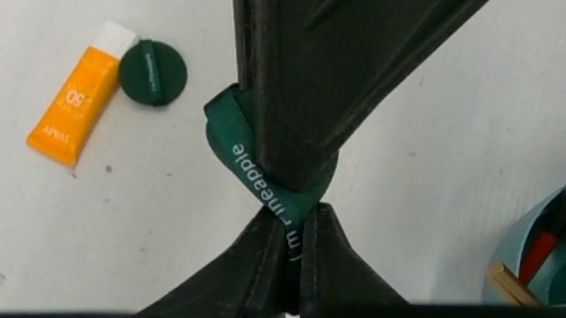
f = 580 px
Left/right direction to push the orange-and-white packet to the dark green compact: right.
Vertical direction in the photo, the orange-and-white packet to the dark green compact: up.
